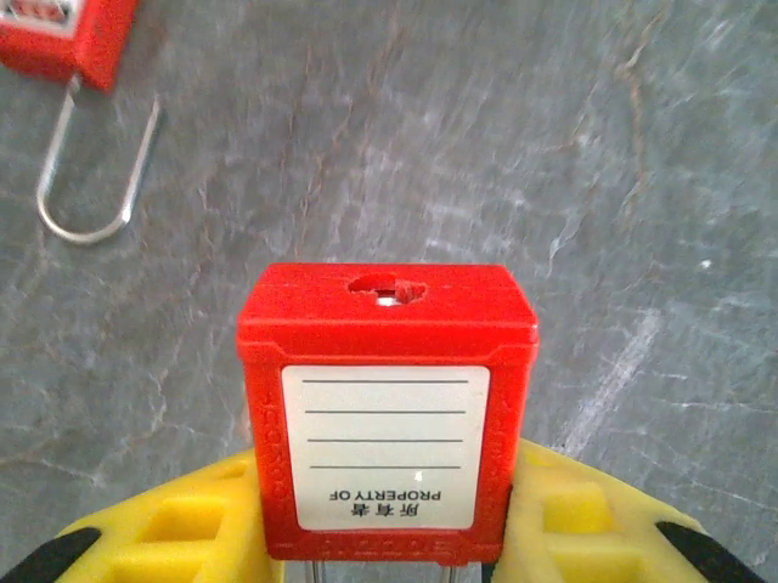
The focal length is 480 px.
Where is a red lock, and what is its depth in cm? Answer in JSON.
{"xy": [387, 371], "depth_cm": 6.3}
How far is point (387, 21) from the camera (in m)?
0.186
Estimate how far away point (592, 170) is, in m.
0.178
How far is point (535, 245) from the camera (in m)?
0.173
